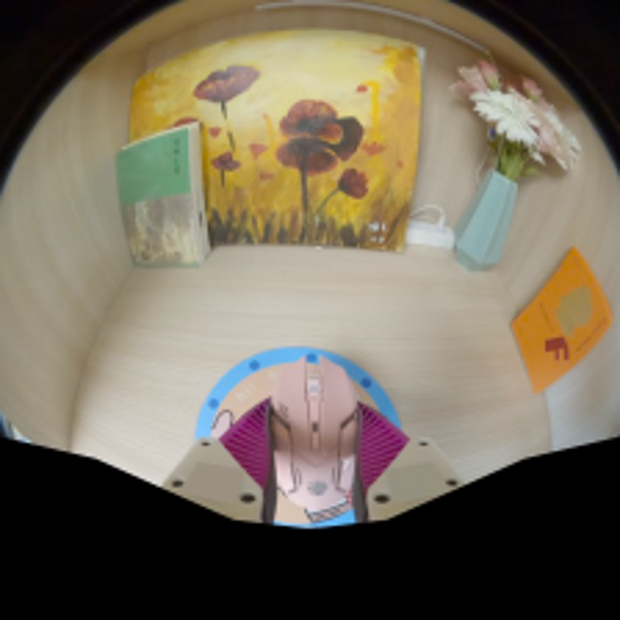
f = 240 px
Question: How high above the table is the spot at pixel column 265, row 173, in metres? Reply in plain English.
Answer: It's 0.13 meters up.

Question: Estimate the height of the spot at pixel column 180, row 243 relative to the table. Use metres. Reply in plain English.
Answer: Its height is 0.04 meters.

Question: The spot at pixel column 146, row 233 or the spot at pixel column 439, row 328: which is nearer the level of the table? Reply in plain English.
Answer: It's the spot at pixel column 439, row 328.

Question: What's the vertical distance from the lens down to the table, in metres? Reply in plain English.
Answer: The camera is at 0.25 meters.

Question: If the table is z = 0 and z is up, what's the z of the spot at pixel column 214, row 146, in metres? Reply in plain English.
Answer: Its height is 0.18 meters.

